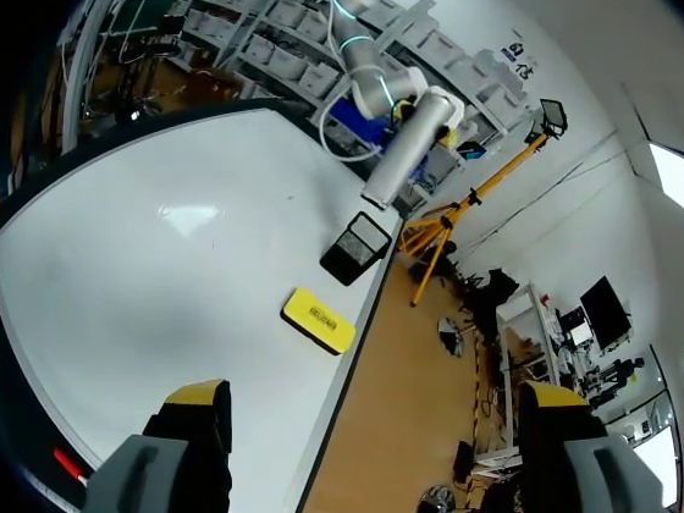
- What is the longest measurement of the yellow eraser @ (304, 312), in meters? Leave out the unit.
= 0.111
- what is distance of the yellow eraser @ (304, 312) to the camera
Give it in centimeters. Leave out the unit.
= 34.9
